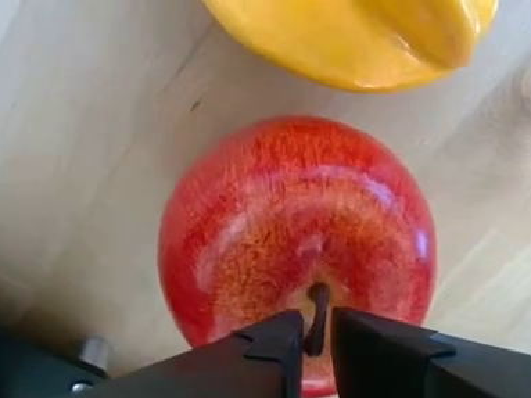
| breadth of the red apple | 5.1cm |
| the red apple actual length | 7.3cm |
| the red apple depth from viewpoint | 10.7cm |
